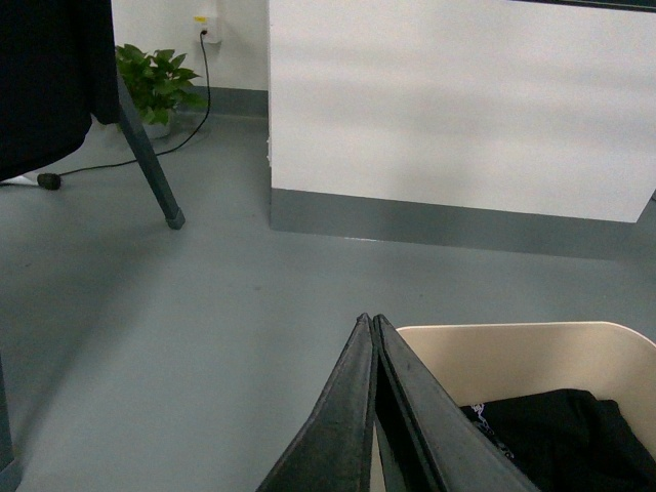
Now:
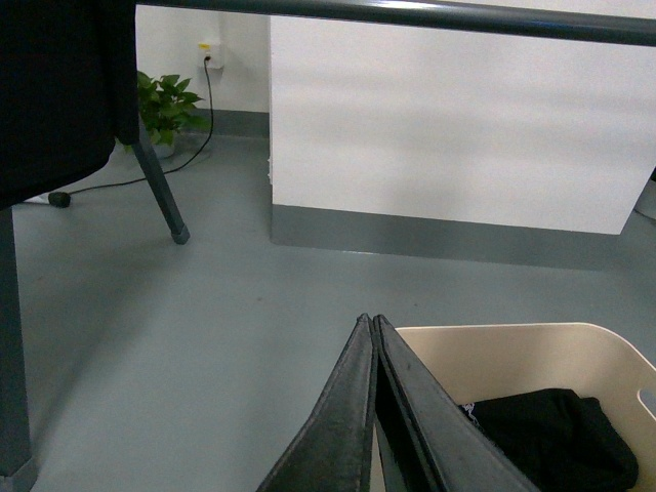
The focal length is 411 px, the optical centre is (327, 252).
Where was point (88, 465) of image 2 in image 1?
[75, 467]
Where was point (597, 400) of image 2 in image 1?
[615, 402]
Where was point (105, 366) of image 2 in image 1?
[94, 359]
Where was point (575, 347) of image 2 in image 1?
[593, 347]
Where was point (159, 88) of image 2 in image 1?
[153, 64]
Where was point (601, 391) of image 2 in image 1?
[620, 393]
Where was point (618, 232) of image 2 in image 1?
[634, 220]
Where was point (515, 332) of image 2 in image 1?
[530, 331]
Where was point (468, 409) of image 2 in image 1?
[478, 410]
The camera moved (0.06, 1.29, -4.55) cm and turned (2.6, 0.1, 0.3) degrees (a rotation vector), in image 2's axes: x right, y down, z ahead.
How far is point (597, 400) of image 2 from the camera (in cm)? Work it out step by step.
Same point in image 1: (615, 402)
Lens distortion: small
With the camera's turn undone = (615, 402) rotated by (-2.6, -0.1, -0.3) degrees = (620, 422)
Disparity in x = 620 - 597 = 23 px
Pixels from centre = 620 - 327 = 293 px
Depth = (focal length * move right - pixels from centre * move ahead) / disparity = (411 * 0.06 - 293 * (-4.55)) / 23 = (24.66 - (-1333.15)) / 23 = 1357.81 / 23 = 59.0 cm
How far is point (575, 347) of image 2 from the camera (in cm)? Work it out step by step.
Same point in image 1: (593, 347)
Lens distortion: small
With the camera's turn undone = (593, 347) rotated by (-2.6, -0.1, -0.3) degrees = (596, 365)
Disparity in x = 596 - 575 = 21 px
Pixels from centre = 596 - 327 = 269 px
Depth = (focal length * move right - pixels from centre * move ahead) / disparity = (411 * 0.06 - 269 * (-4.55)) / 21 = (24.66 - (-1223.95)) / 21 = 1248.61 / 21 = 59.5 cm
